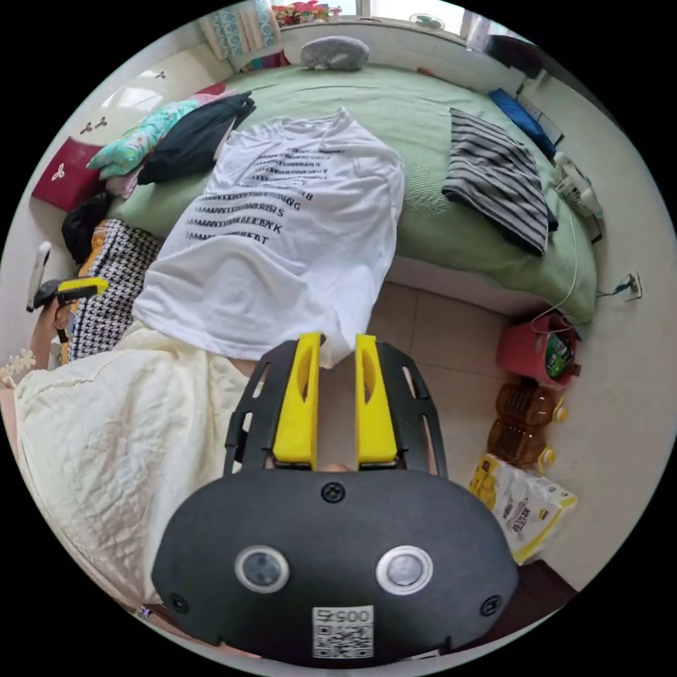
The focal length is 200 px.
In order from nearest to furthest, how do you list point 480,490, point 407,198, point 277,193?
point 277,193 < point 407,198 < point 480,490

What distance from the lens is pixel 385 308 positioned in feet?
2.579

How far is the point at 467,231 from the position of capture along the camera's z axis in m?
0.327

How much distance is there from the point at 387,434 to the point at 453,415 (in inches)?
35.07

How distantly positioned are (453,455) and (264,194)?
1137mm

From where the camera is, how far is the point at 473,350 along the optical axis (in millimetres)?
766

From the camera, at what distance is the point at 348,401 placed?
77.5 cm

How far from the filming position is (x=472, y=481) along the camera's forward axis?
70.6 cm

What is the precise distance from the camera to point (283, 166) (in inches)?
12.94

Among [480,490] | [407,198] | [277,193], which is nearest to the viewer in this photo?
[277,193]

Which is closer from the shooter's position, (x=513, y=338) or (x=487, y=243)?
(x=487, y=243)

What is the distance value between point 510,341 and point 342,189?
2.907 ft

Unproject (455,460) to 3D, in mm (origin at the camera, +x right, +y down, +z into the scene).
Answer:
(548, 568, 736)

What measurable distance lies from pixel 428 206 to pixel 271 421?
1.466 feet

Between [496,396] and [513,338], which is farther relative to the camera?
[496,396]

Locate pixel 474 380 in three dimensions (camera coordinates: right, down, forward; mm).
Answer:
(604, 181, 758)

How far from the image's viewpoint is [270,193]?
28.2 centimetres

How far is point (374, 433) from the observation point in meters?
0.066

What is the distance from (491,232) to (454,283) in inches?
13.64

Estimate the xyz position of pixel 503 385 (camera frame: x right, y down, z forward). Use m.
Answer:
(0.798, 0.220, 0.749)

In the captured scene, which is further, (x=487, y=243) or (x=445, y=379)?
(x=445, y=379)

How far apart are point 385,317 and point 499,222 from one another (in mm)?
549

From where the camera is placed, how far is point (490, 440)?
0.722m
